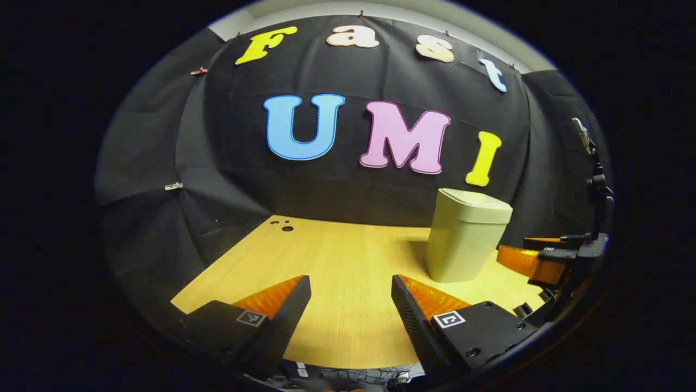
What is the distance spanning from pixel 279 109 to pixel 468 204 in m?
0.77

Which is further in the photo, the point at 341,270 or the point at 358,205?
the point at 358,205

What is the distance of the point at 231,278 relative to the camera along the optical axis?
36.9cm

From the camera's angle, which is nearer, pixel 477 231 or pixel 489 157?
pixel 477 231

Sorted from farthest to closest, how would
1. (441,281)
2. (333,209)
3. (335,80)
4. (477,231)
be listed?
1. (333,209)
2. (335,80)
3. (441,281)
4. (477,231)

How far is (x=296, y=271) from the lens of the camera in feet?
1.53

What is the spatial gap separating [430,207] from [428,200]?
4.4 centimetres

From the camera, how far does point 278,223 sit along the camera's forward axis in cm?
79.8

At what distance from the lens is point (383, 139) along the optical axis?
25.14 inches

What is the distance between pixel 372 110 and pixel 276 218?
2.418 feet

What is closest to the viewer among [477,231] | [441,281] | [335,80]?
[477,231]

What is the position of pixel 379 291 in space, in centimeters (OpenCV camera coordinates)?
(8.4, 27.7, 41.0)

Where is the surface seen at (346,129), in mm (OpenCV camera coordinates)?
(-8, -323, 638)

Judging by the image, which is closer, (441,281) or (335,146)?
(441,281)

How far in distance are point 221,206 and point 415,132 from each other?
38.68 inches

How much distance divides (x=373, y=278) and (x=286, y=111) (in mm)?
770

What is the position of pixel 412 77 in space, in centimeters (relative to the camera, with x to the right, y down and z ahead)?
(26.8, -58.3, 51.3)

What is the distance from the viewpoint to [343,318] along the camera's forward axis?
1.016 ft

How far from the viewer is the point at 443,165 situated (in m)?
0.65

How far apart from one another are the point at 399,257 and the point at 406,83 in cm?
78.0

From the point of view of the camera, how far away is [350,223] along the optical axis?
0.84 meters

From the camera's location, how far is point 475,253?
13.86 inches

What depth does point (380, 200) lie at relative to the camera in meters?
0.75
